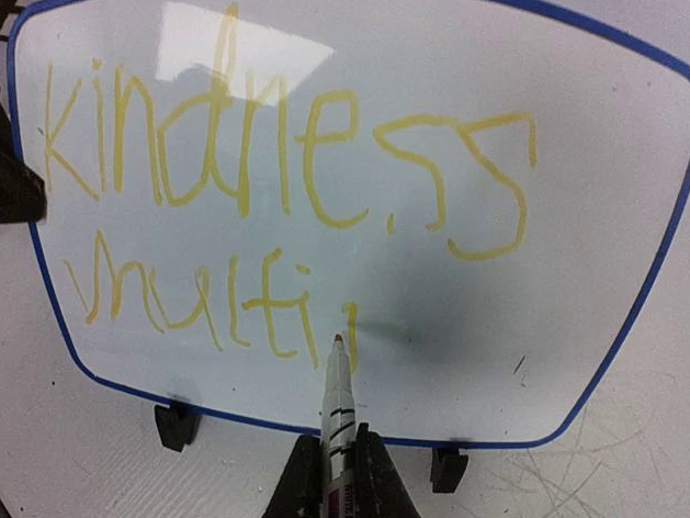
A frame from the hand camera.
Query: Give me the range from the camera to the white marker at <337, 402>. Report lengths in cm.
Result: The white marker at <337, 402> sits about 10.5 centimeters away.
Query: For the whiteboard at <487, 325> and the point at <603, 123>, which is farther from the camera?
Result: My answer is the whiteboard at <487, 325>.
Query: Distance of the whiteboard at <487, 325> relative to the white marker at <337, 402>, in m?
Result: The distance is about 0.077 meters.
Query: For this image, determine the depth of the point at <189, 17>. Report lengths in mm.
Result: Close to 99 millimeters.
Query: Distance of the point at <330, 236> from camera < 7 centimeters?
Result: No
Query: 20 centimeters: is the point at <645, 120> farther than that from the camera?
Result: No
